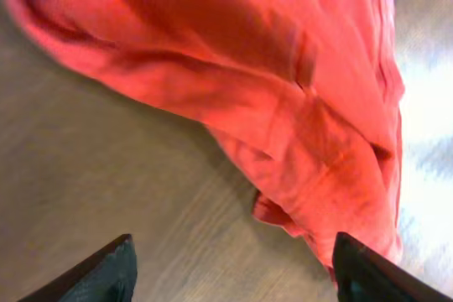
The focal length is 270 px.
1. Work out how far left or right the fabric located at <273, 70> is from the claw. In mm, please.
Right 23 millimetres
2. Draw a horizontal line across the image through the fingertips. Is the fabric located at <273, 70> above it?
Yes
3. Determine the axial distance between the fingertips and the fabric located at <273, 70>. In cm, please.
~9.9 centimetres
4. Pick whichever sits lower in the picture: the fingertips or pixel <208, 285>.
Pixel <208, 285>
